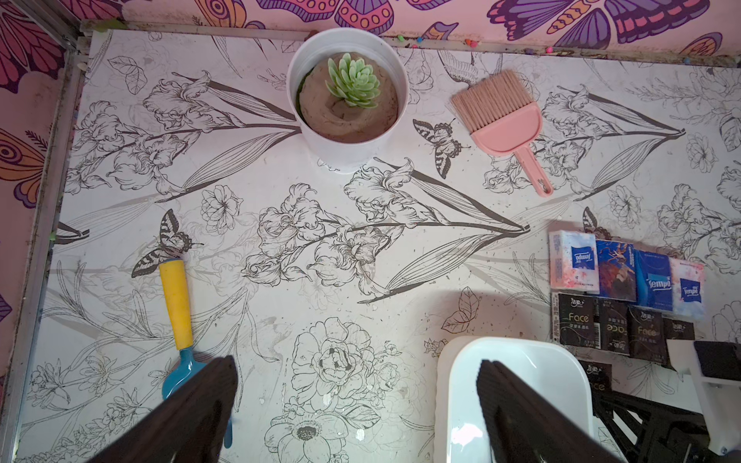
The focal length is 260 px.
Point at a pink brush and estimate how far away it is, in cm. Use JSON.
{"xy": [498, 110], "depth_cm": 40.6}
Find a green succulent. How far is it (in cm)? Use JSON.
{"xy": [353, 85], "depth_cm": 26.6}
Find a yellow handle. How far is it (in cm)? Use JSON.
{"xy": [173, 267], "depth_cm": 31.9}
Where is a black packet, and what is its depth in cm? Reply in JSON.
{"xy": [647, 341], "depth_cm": 34.2}
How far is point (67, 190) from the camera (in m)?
0.344
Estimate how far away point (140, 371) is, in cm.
31.5
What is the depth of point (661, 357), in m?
0.339
